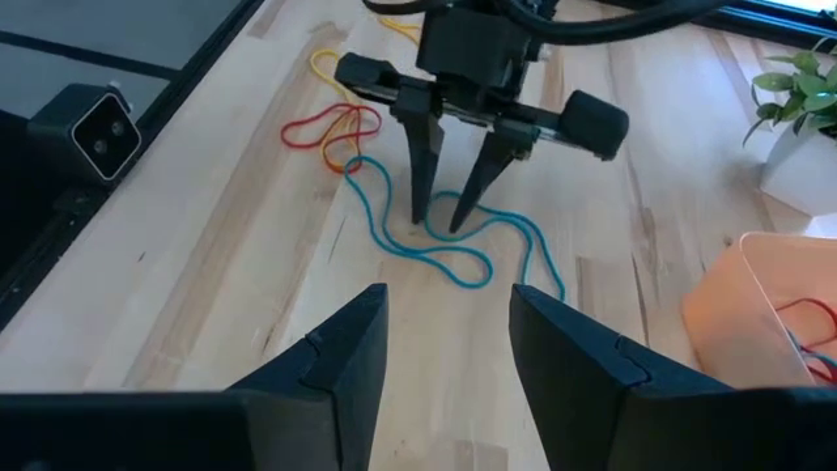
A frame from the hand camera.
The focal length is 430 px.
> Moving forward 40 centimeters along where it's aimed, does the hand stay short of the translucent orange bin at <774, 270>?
no
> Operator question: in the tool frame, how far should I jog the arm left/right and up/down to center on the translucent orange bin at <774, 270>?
Aligning the claw with the translucent orange bin at <774, 270> in gripper coordinates takes 8.8 inches to the right and 2.5 inches down.
